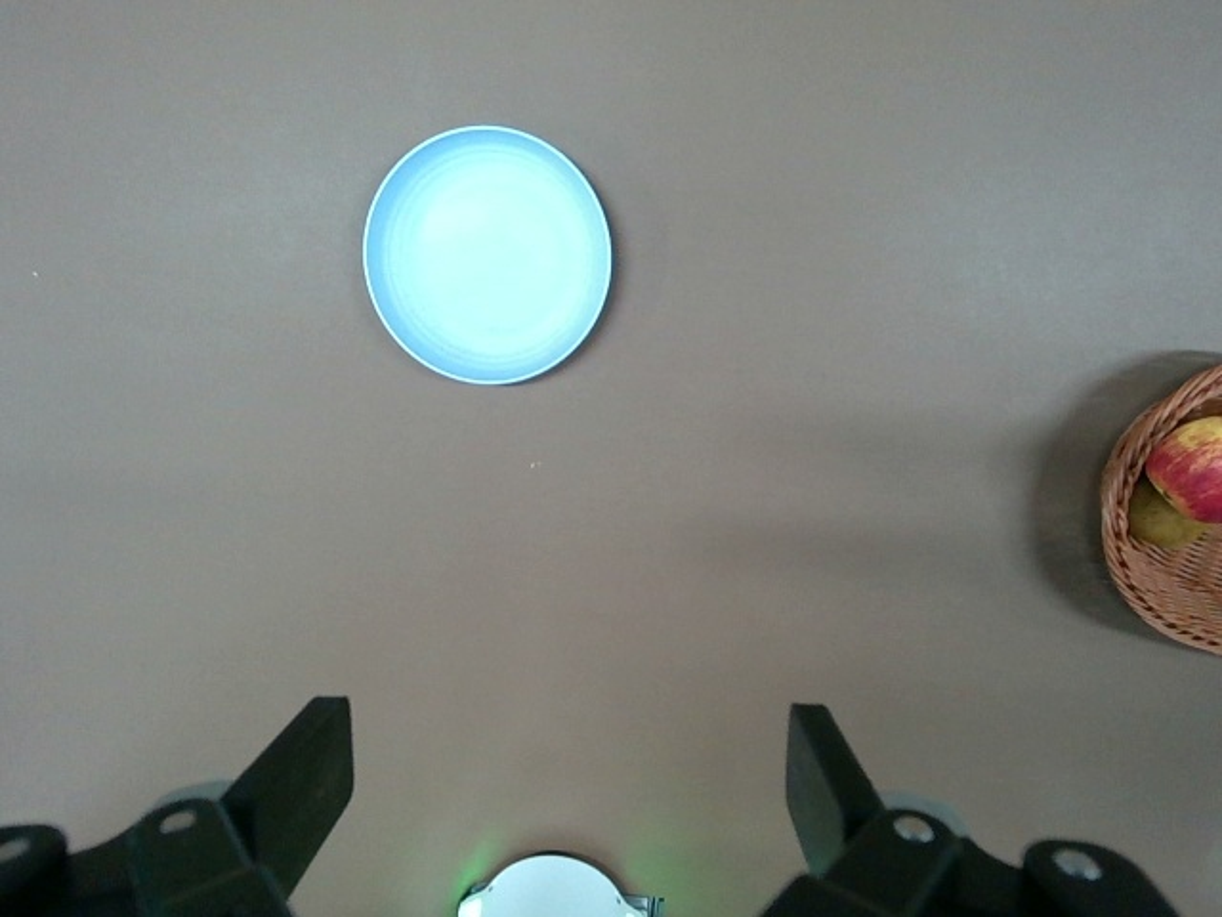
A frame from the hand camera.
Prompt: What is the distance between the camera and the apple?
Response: 51.4 centimetres

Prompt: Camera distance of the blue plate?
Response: 59.8 centimetres

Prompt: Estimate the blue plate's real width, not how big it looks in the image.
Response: 19.6 centimetres

